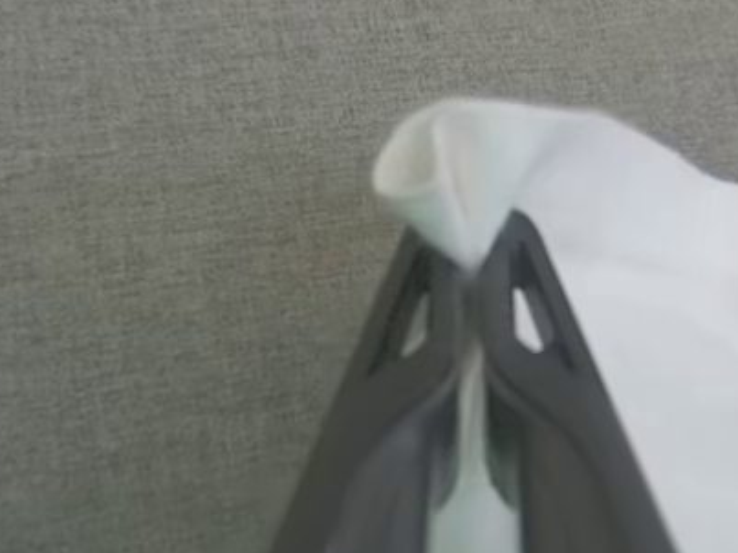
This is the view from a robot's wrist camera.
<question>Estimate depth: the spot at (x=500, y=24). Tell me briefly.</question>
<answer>I'd say 17.6 centimeters.</answer>
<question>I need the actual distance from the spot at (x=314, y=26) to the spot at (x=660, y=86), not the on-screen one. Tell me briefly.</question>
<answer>About 7.2 centimeters apart.</answer>
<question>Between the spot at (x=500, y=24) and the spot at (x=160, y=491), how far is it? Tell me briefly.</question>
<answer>I get 10.8 centimeters.</answer>
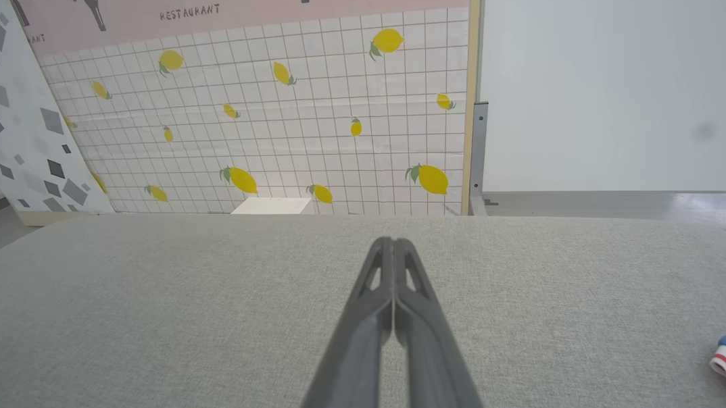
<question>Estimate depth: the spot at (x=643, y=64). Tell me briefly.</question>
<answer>I'd say 84.1 centimeters.</answer>
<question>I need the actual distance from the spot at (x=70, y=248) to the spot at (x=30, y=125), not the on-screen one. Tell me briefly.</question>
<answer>About 105.0 centimeters apart.</answer>
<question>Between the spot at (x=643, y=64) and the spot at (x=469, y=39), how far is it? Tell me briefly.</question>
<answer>I get 50.9 centimeters.</answer>
